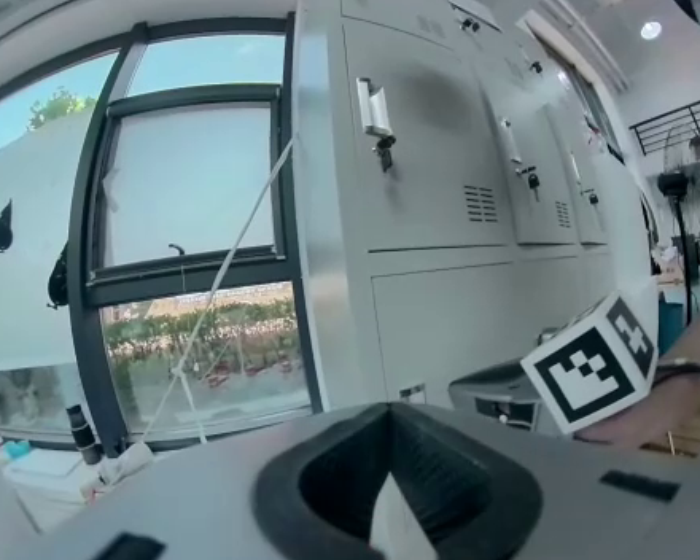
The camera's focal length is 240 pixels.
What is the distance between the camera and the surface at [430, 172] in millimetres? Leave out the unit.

300

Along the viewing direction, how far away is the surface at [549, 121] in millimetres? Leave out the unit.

418

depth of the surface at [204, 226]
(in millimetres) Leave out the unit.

772

